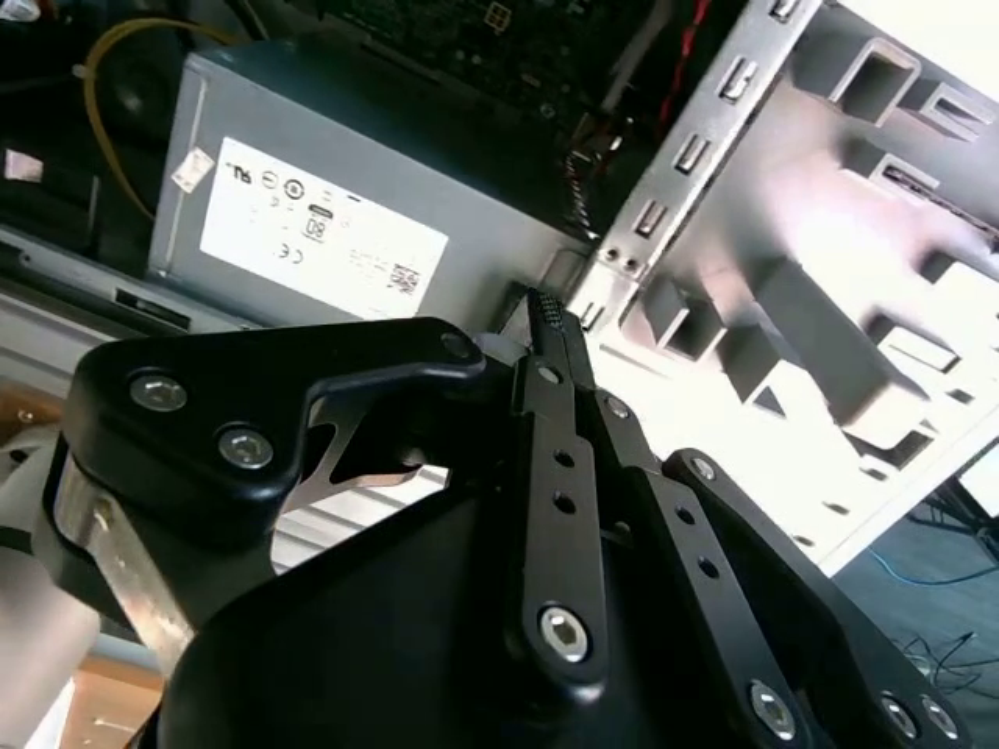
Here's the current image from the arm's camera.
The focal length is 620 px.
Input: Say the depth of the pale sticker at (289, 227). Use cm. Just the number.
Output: 21.1
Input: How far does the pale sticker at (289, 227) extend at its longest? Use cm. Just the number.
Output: 7.8
